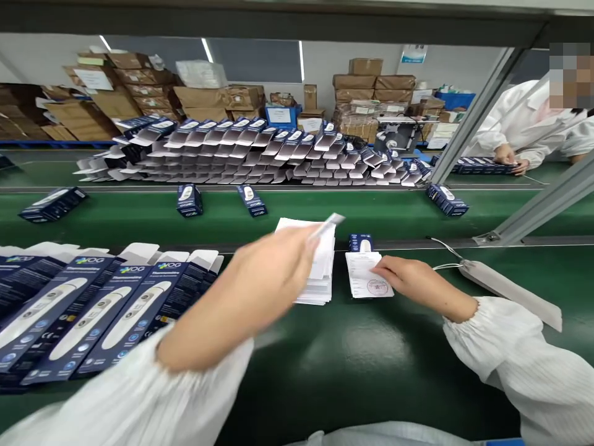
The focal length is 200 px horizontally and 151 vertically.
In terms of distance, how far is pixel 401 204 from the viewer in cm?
60.3

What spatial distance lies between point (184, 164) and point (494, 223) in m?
1.08

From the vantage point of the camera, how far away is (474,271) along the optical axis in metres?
0.32

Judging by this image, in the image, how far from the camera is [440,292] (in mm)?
213

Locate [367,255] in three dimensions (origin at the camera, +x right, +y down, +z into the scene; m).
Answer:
(0.138, 0.084, 0.364)

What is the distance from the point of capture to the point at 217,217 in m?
0.63

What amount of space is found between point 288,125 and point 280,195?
2.90 meters

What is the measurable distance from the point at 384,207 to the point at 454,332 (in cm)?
46.7

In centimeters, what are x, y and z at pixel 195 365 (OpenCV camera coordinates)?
(-6.2, 11.8, 13.4)

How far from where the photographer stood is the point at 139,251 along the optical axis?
407 millimetres

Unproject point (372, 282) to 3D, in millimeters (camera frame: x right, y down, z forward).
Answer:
(130, 136, 316)

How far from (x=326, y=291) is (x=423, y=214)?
0.46 meters

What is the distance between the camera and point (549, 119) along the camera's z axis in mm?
674

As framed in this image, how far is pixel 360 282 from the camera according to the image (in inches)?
12.54

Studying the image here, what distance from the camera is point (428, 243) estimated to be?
1.404ft

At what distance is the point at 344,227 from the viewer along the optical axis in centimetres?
52.8
